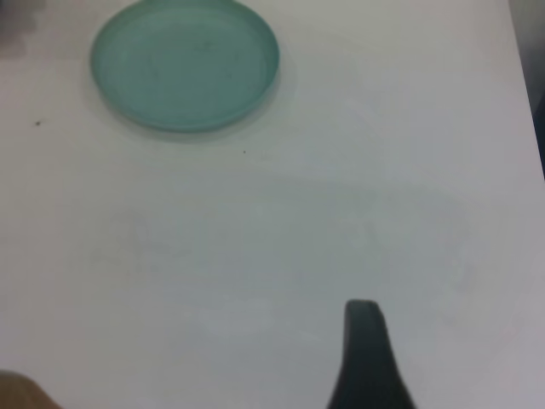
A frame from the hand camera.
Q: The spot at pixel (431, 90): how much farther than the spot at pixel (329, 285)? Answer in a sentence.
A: My estimate is 4.9 inches.
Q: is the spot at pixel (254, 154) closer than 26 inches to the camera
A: Yes.
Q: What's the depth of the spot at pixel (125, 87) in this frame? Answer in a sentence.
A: The depth is 21.9 inches.
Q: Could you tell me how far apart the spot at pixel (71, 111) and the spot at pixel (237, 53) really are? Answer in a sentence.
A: It's about 7.5 inches.
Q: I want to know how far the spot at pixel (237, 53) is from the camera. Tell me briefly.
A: 23.1 inches from the camera.
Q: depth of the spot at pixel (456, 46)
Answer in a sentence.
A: It's 24.4 inches away.
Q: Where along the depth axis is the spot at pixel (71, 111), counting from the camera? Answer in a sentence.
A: The depth is 21.5 inches.
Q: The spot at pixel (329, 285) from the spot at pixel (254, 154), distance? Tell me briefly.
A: ~6.2 inches
